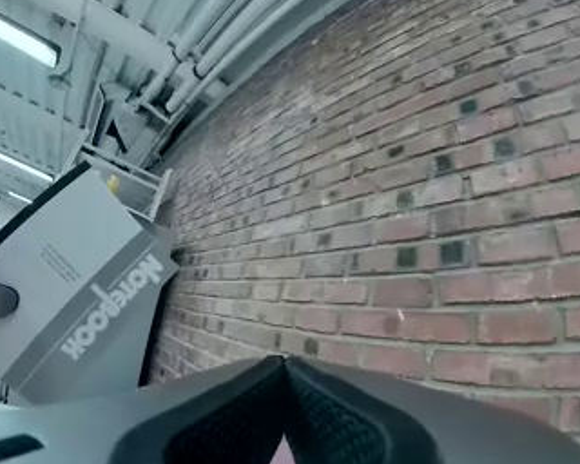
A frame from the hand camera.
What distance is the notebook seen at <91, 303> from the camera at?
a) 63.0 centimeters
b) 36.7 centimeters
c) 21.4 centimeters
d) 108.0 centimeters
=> c) 21.4 centimeters
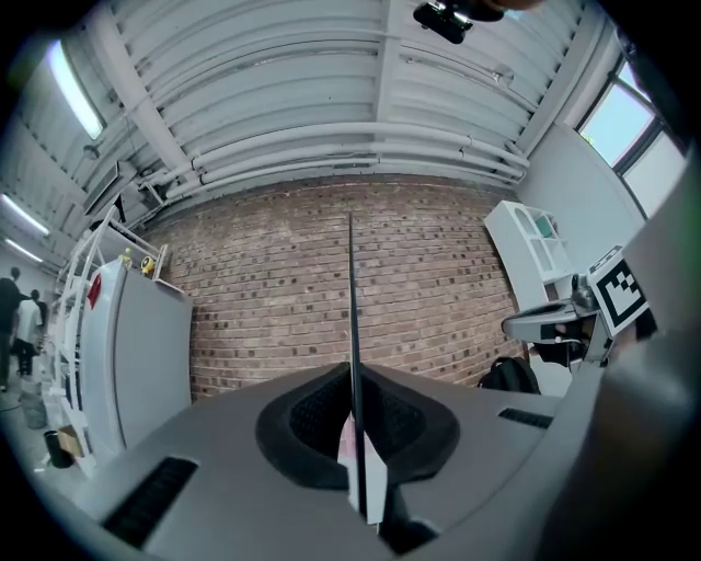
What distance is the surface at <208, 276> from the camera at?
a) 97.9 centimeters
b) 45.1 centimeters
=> a) 97.9 centimeters
